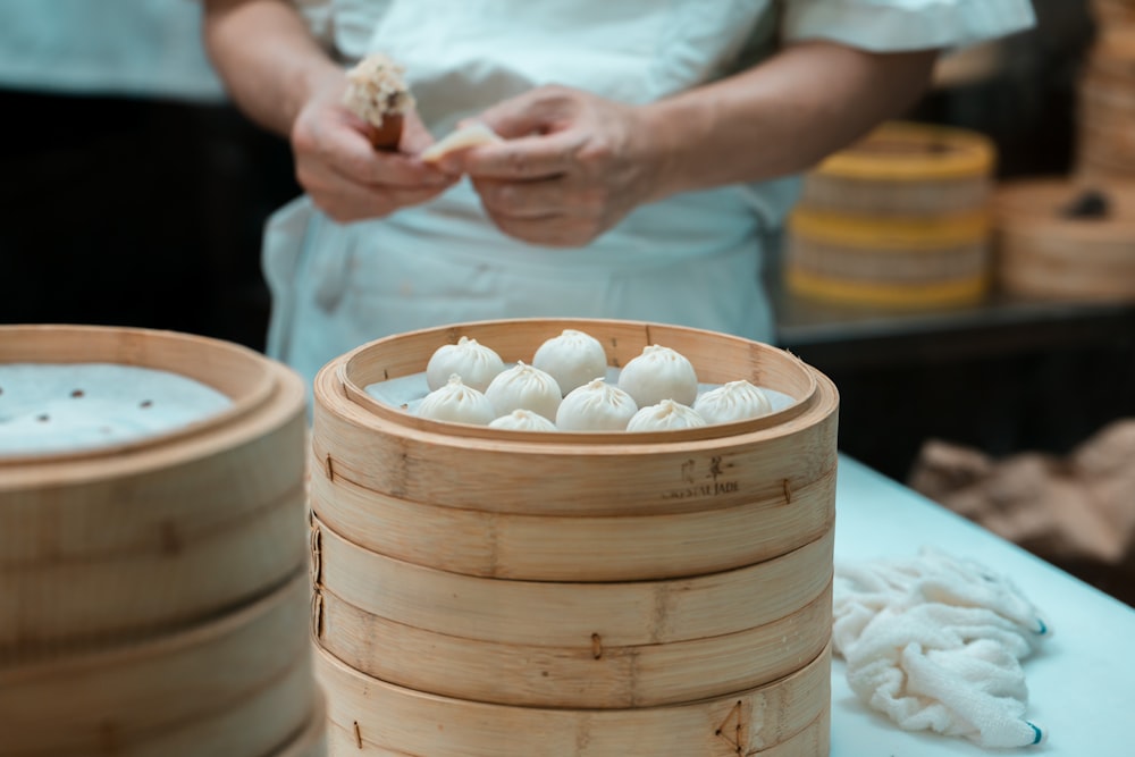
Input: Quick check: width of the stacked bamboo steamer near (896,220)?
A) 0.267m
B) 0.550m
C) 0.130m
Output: A
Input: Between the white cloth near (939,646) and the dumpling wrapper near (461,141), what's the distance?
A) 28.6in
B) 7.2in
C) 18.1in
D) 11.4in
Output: C
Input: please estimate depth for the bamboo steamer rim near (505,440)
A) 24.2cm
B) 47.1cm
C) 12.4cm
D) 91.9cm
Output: D
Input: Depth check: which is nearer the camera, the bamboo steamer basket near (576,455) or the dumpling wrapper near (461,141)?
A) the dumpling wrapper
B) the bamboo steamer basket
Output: B
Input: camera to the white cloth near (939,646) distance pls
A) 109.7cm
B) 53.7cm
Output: A
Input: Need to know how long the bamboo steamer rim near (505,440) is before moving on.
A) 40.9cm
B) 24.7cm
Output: B
